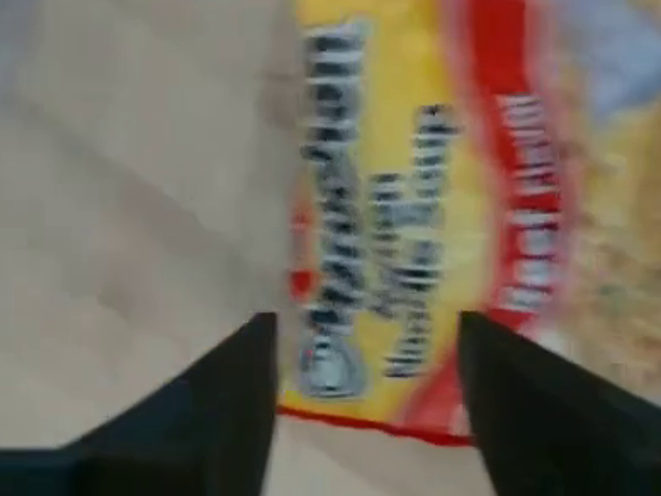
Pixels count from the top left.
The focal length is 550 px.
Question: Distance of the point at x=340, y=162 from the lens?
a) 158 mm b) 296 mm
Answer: a

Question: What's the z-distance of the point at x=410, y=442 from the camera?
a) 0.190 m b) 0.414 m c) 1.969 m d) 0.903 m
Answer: a

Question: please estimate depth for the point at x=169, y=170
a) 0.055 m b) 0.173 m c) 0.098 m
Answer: b

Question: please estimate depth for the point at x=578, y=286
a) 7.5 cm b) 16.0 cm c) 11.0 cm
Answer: b

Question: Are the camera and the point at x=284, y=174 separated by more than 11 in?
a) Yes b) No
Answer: b

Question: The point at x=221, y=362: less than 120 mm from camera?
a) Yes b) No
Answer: a

